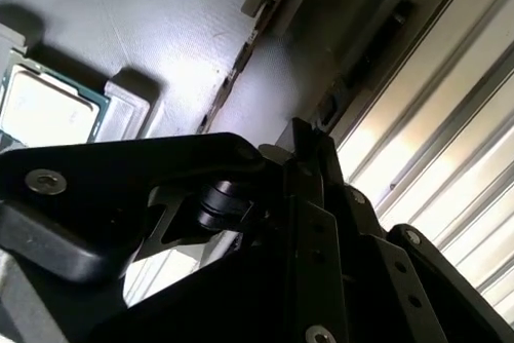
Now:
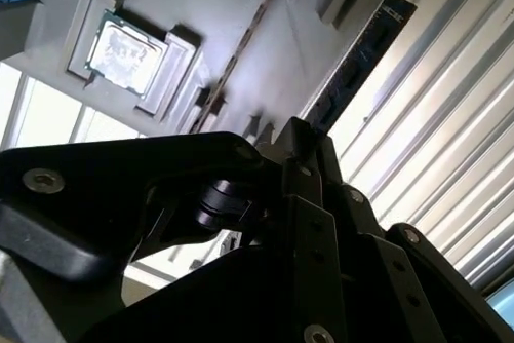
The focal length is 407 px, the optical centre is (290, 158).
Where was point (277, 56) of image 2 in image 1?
[271, 114]
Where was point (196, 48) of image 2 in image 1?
[151, 103]
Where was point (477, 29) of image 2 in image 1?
out of view
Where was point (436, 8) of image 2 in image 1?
[505, 46]
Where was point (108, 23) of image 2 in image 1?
[16, 68]
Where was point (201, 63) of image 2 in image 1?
[161, 121]
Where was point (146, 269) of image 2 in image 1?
out of view
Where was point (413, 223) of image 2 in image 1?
hidden
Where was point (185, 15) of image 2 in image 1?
[134, 55]
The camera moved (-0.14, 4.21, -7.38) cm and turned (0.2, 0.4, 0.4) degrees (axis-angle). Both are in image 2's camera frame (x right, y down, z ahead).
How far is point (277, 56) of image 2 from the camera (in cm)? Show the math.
Same point in image 1: (271, 114)
Lens distortion: small
With the camera's turn undone = (271, 114) rotated by (-0.2, -0.4, -0.4) degrees = (268, 116)
Shift in y = 116 - 56 = 60 px
Pixels from centre = 116 - 158 = -42 px
Depth = (focal length × move down - pixels from centre × move ahead) / shift = (407 × 4.21 - (-42) × (-7.38)) / 60 = (1713.47 - 309.96) / 60 = 1403.51 / 60 = 23.4 cm
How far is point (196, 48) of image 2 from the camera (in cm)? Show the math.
Same point in image 1: (151, 103)
Lens distortion: small
With the camera's turn undone = (151, 103) rotated by (-0.2, -0.4, -0.4) degrees = (148, 105)
Shift in y = 105 - 48 = 57 px
Pixels from centre = 105 - 158 = -53 px
Depth = (focal length × move down - pixels from centre × move ahead) / shift = (407 × 4.21 - (-53) × (-7.38)) / 57 = (1713.47 - 391.14) / 57 = 1322.33 / 57 = 23.2 cm
